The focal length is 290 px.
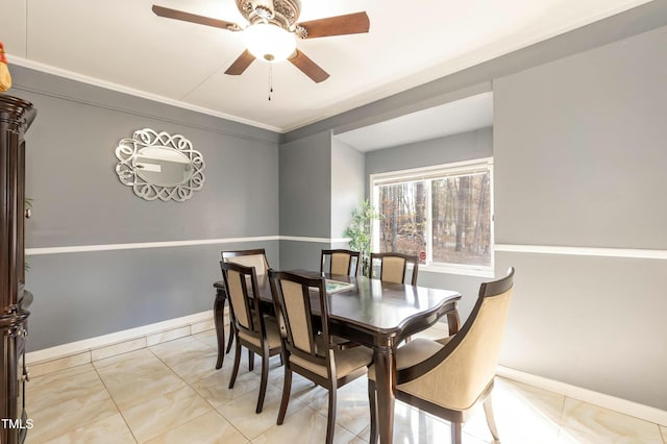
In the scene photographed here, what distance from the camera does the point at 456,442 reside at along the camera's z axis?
1.54 metres

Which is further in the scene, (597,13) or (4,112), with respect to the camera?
(597,13)

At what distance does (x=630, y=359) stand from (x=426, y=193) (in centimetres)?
240

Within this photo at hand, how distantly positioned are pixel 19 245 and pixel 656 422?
3721 millimetres

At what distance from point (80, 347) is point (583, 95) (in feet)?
15.8

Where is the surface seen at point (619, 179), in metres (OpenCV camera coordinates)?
(1.94, -0.29, 1.98)

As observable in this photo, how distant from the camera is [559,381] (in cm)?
220

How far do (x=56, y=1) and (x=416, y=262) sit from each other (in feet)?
10.7

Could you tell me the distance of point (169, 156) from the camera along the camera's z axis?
3467 mm

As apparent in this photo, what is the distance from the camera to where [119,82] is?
302 centimetres

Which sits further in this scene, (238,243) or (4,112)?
(238,243)

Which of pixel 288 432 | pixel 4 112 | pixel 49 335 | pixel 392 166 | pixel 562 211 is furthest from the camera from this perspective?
pixel 392 166

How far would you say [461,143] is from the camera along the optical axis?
3.44 m

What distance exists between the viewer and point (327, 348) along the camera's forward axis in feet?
5.41

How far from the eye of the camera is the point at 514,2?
1.95 metres

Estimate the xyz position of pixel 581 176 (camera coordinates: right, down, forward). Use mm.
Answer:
(1796, -329, 2121)

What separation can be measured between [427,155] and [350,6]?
2146mm

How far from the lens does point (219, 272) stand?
3.88 metres

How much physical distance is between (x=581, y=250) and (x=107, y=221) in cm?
426

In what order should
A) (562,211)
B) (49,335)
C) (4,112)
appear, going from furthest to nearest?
(49,335) → (562,211) → (4,112)

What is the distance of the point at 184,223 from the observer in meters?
3.61

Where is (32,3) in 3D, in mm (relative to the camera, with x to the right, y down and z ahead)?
(-2007, -1457, 1951)

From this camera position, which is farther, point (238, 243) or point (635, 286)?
point (238, 243)
